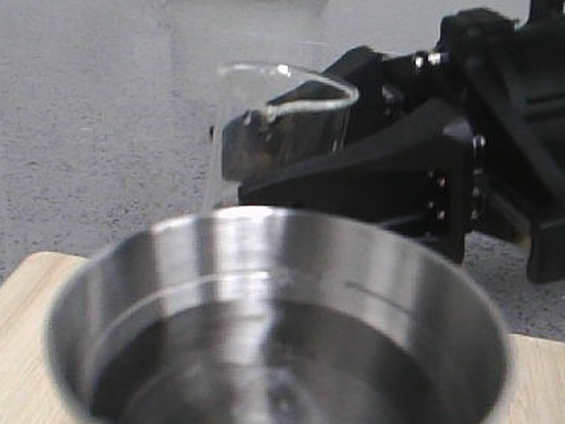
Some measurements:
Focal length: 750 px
Give me the depth of the point at (414,154). -> Somewhere near 9.0 inches.
From this vantage point, how far off is the point at (220,188)? -> 9.5 inches.
Tell me the distance from the camera to the point at (15,278). -> About 12.7 inches from the camera.
Can you see whether the point at (294,113) or the point at (463,368) is farther from the camera? -> the point at (294,113)
Estimate the camera's range to the point at (375,150). -> It's 9.1 inches away.
